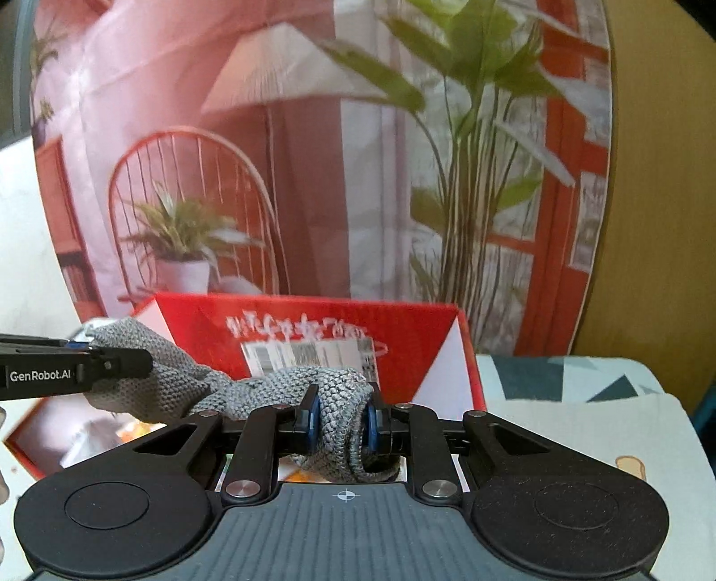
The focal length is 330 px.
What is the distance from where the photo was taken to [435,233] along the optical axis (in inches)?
18.48

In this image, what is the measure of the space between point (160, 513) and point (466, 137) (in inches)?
18.71

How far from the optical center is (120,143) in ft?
1.601

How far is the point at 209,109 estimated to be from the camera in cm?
43.1

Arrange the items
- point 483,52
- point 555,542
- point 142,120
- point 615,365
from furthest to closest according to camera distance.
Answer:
point 142,120, point 615,365, point 483,52, point 555,542

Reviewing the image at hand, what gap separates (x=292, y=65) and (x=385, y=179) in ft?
0.720

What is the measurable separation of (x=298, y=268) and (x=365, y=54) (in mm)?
358

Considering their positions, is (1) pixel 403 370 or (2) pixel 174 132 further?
(2) pixel 174 132

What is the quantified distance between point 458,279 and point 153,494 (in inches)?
19.76

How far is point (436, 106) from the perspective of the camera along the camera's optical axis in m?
0.370

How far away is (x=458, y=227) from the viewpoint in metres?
0.454

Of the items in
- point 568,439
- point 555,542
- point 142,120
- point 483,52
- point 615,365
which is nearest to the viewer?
point 555,542

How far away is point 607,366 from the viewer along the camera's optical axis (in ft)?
1.199

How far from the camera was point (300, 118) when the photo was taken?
41.8 cm

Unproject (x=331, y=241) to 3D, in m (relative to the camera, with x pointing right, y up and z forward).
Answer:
(-0.020, 0.113, 0.519)

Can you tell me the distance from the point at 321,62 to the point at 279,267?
13.42 inches

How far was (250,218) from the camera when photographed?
520 mm

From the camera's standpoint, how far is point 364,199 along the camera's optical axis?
46.8 cm

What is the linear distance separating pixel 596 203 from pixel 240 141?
546 millimetres

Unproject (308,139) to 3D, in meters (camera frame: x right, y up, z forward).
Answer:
(-0.051, 0.249, 0.434)

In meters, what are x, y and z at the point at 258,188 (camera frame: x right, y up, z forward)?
(-0.134, 0.196, 0.488)

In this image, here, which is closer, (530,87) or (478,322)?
(530,87)

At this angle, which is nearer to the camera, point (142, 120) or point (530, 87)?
point (530, 87)
